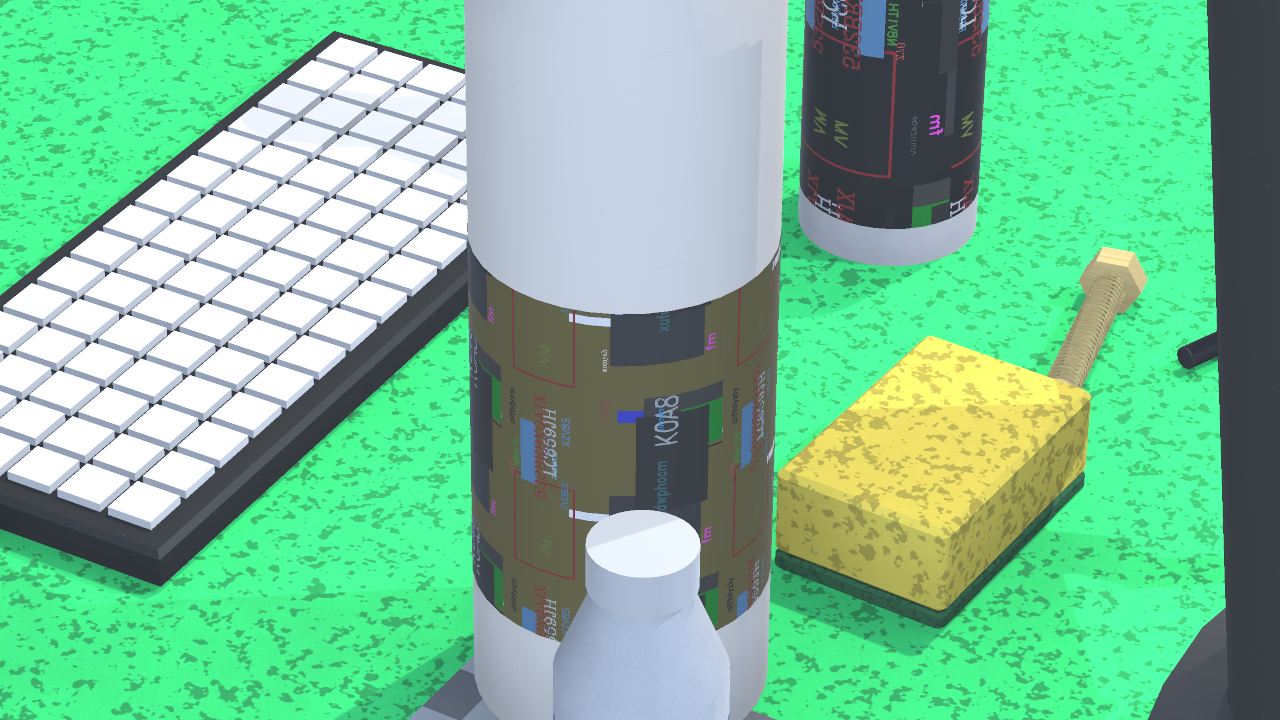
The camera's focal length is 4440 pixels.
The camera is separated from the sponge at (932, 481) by one hundred thirty-five centimetres.
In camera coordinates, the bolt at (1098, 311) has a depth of one hundred forty-seven centimetres.
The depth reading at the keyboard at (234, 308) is one hundred forty-six centimetres.
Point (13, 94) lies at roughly one hundred sixty-one centimetres from the camera.
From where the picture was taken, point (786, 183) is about one hundred fifty-six centimetres away.
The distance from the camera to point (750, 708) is one hundred thirty-one centimetres.
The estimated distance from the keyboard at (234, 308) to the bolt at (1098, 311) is twenty-nine centimetres.
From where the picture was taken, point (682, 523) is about one hundred seventeen centimetres away.
